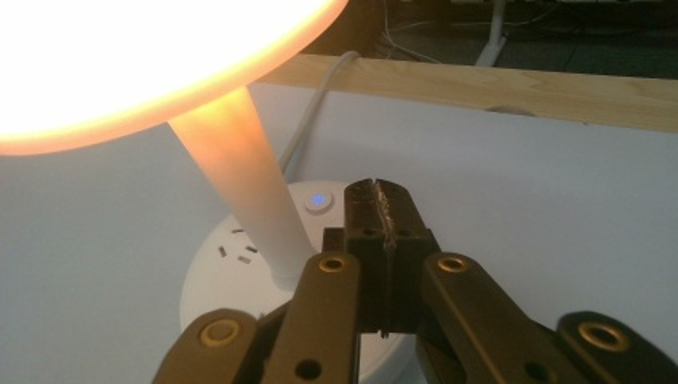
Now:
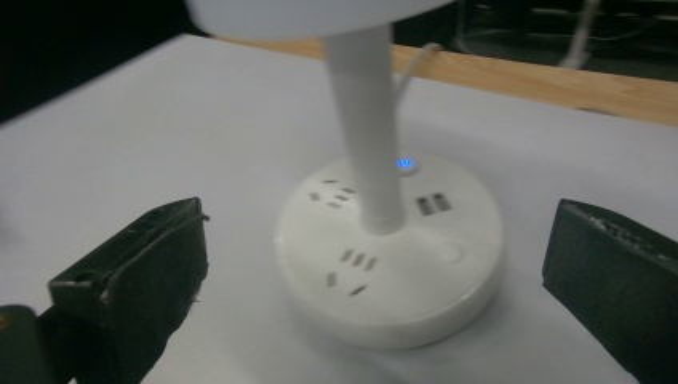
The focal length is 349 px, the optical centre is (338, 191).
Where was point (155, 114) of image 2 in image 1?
[50, 162]
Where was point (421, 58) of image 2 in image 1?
[339, 68]
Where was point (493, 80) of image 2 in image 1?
[410, 86]
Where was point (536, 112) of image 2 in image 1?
[451, 119]
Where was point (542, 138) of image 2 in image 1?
[459, 146]
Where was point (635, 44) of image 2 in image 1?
[544, 26]
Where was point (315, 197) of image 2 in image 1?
[223, 252]
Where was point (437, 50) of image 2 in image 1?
[355, 57]
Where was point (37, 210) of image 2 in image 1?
out of view
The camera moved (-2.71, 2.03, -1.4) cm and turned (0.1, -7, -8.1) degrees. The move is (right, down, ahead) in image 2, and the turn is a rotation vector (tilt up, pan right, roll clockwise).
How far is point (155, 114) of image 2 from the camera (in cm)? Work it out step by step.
Same point in image 1: (50, 162)
Lens distortion: small
With the camera's turn undone = (50, 162) rotated by (-0.1, 7, 8.1) degrees = (121, 131)
Disparity in x = 121 − 155 = -34 px
Pixels from centre = 121 − 338 = -217 px
Depth = (focal length × move right − pixels from centre × move ahead) ÷ disparity = (349 × (-2.71) − (-217) × (-1.4)) ÷ (-34) = (-945.79 − 303.8) ÷ (-34) = -1249.59 ÷ (-34) = 36.8 cm
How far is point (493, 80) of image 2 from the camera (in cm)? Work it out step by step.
Same point in image 1: (410, 86)
Lens distortion: small
With the camera's turn undone = (410, 86) rotated by (-0.1, 7, 8.1) degrees = (470, 98)
Disparity in x = 470 − 493 = -23 px
Pixels from centre = 470 − 338 = 132 px
Depth = (focal length × move right − pixels from centre × move ahead) ÷ disparity = (349 × (-2.71) − 132 × (-1.4)) ÷ (-23) = (-945.79 − (-184.8)) ÷ (-23) = -760.99 ÷ (-23) = 33.1 cm
